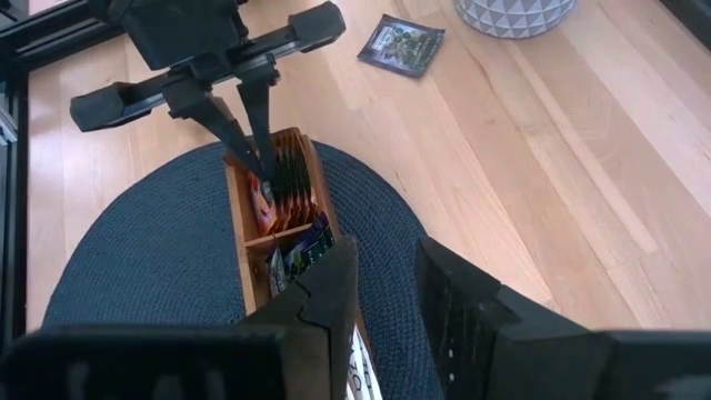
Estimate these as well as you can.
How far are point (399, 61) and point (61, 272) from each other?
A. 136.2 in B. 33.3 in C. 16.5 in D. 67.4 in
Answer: C
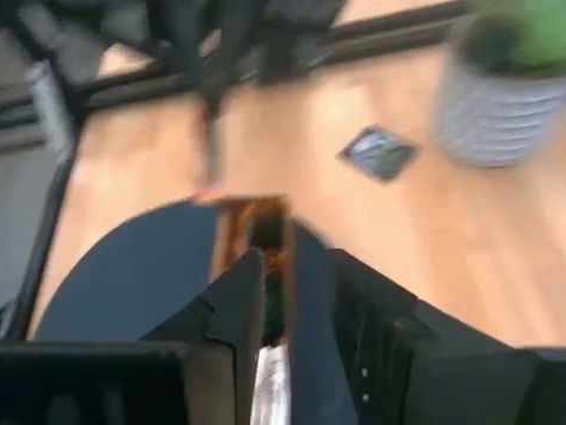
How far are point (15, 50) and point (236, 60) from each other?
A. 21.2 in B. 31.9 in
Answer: A
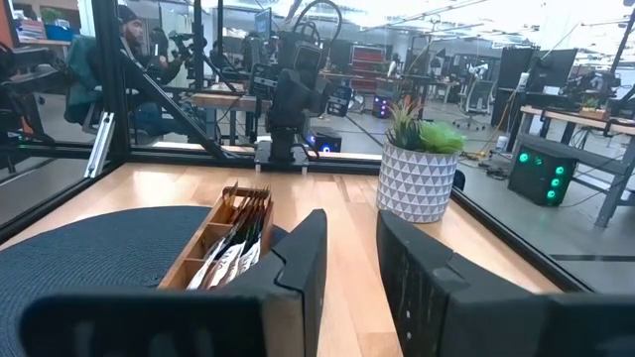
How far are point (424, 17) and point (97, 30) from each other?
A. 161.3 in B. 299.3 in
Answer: A
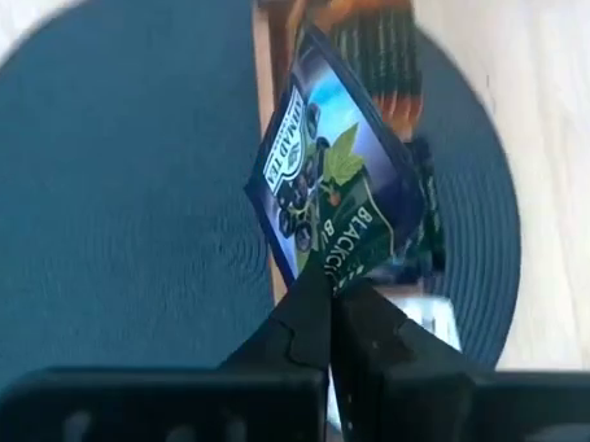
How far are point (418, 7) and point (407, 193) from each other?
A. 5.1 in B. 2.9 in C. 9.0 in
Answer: C
